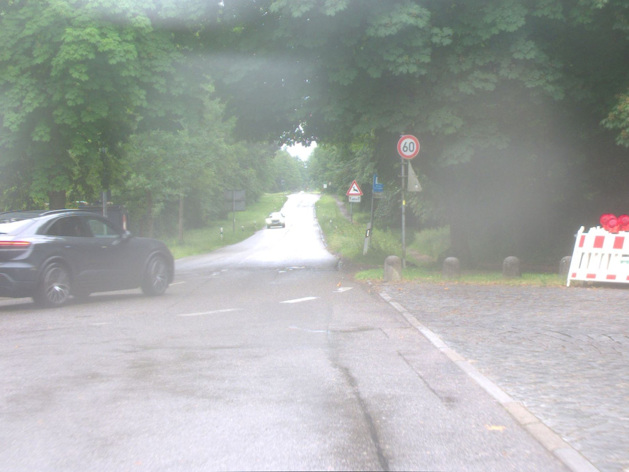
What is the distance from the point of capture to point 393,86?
35.6m

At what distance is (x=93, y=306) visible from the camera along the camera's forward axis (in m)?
22.0

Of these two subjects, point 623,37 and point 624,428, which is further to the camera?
point 623,37

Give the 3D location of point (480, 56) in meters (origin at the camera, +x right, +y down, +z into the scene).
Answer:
(4.29, -4.60, 34.70)

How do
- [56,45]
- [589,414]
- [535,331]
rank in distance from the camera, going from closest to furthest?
[589,414] < [535,331] < [56,45]

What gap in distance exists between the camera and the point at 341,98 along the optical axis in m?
35.9

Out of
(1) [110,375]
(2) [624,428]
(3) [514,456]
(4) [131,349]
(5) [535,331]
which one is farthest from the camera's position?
(5) [535,331]

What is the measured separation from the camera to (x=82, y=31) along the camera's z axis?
3345 cm

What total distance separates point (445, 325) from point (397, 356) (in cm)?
400

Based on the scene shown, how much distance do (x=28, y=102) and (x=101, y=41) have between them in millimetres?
2744

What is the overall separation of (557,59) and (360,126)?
6.34 m

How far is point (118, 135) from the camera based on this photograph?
42.4 m

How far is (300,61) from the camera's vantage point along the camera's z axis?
36556 millimetres

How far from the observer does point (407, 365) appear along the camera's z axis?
508 inches

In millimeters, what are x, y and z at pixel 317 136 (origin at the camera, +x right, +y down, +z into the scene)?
(94, -3020, 41008)

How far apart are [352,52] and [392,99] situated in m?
1.66

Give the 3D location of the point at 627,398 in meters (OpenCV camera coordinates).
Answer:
(2.43, 1.25, 10.45)

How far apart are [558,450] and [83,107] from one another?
2948 cm

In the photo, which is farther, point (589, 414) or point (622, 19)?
point (622, 19)

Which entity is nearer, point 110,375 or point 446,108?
point 110,375

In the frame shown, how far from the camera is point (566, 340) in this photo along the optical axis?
604 inches

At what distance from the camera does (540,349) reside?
1453cm

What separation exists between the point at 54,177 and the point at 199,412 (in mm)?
26941
